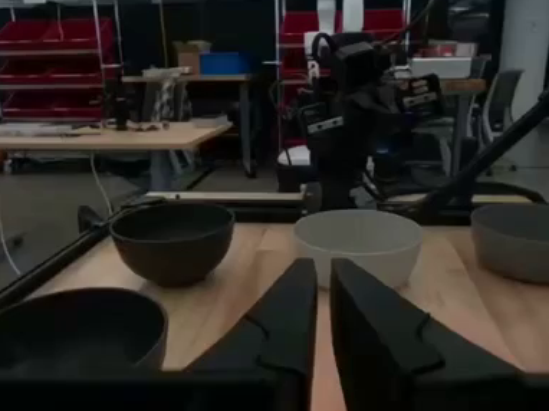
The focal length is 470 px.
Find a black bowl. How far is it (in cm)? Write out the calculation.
Position in the image: (174, 255)
Endpoints: (115, 244), (229, 244)
Size in the image = 229 - 115 = 114 px
Real size ≈ 12.7 cm
Distance = focal length · real size / size in the image = 470 · 12.7 / 114 = 52.4 cm
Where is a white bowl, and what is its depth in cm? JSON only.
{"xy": [368, 236], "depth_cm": 65.4}
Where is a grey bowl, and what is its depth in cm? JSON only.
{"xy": [525, 243], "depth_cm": 53.8}
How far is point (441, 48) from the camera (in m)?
2.904
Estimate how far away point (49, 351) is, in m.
0.375
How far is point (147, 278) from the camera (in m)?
0.552
